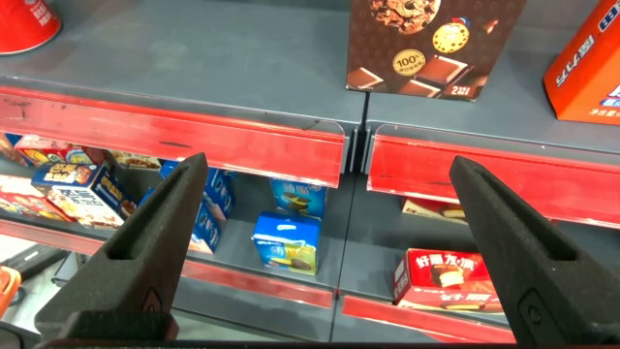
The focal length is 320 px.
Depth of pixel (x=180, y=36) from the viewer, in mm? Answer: 281
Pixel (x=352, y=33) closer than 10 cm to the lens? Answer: no
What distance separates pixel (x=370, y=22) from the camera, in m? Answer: 0.185
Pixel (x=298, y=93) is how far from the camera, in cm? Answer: 23.1
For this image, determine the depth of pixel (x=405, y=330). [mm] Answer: 591
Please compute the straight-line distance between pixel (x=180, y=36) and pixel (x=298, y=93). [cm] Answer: 13.4
